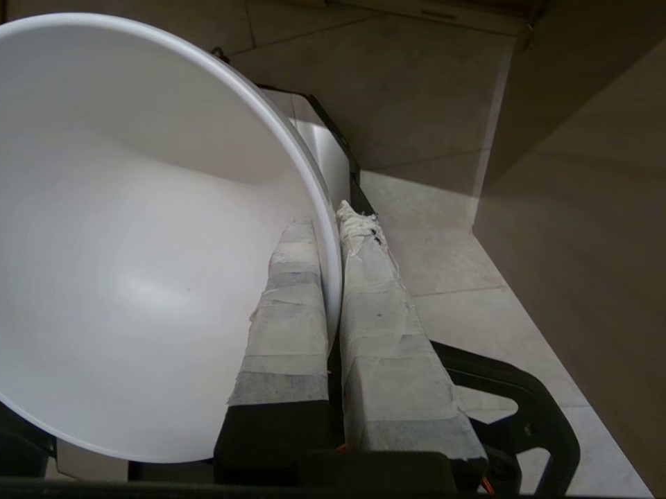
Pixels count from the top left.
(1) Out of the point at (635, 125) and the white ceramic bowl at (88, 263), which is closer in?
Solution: The white ceramic bowl at (88, 263)
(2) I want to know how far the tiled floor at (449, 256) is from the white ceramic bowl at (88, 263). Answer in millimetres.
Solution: 1044 mm
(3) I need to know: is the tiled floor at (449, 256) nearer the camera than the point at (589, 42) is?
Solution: No
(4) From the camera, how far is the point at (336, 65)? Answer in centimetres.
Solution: 103.0 cm
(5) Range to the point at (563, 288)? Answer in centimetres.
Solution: 49.7 cm
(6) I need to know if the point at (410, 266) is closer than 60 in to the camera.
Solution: Yes
